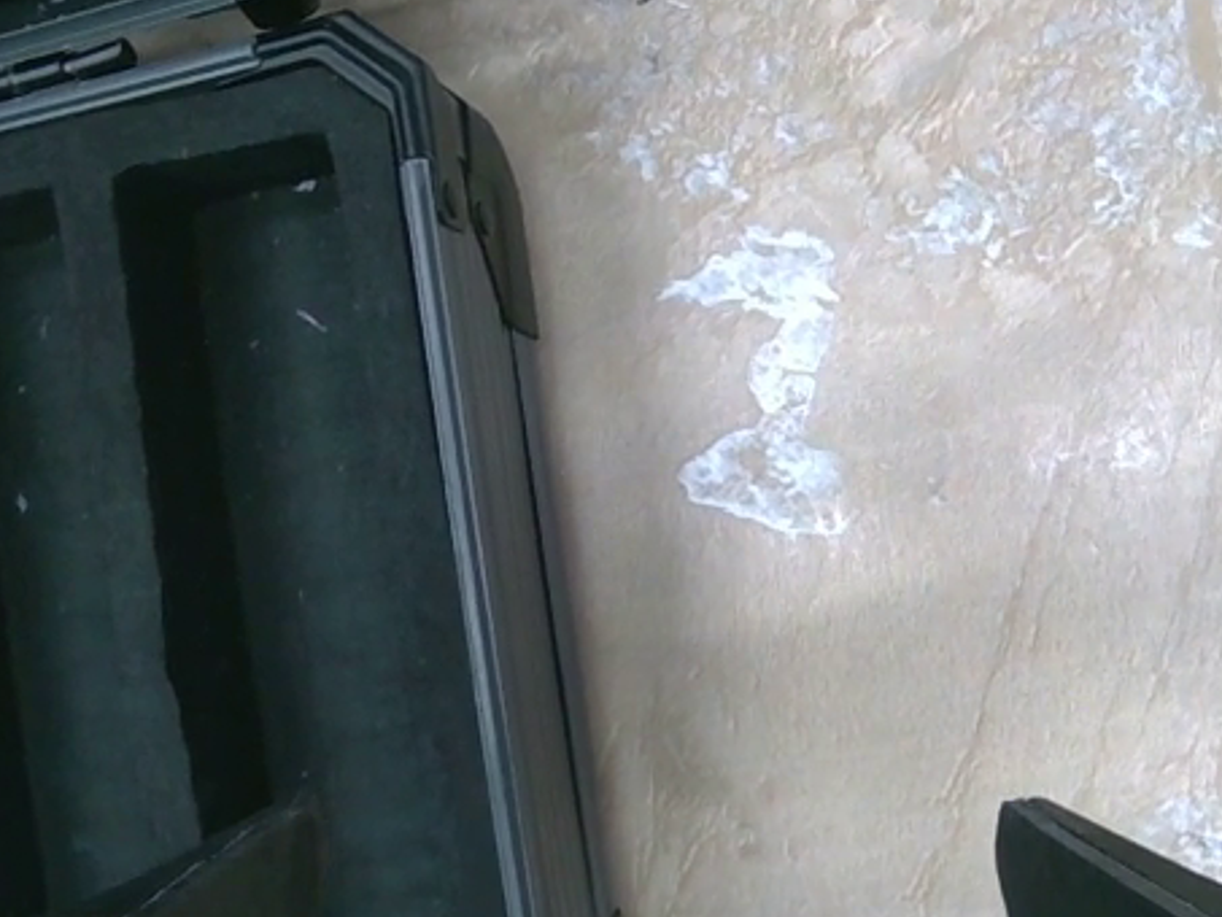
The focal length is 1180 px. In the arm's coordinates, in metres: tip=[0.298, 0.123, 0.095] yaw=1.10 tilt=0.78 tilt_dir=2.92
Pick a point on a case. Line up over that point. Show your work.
Case: pixel (33, 546)
Spot straight below the gripper: (768, 722)
Gap right in the image ≈ -0.137 m
Gap up in the image ≈ 0.035 m
Image right, in the arm's axes = (cos(yaw), sin(yaw)) = (cos(1.10), sin(1.10)) = (0.454, 0.891)
Image up, in the arm's axes = (-sin(yaw), cos(yaw)) = (-0.891, 0.454)
Move = gap right × image right + gap up × image up = -0.137 × (0.454, 0.891) + 0.035 × (-0.891, 0.454) = (-0.093, -0.106) m
Goal = tip + move = (0.298, 0.123) + (-0.093, -0.106) = (0.205, 0.017) m
Distance to move = √((-0.093)² + (-0.106)²) = 0.141 m
Already lined up (within 0.02 m)? 0.141 ≥ 0.02, so no
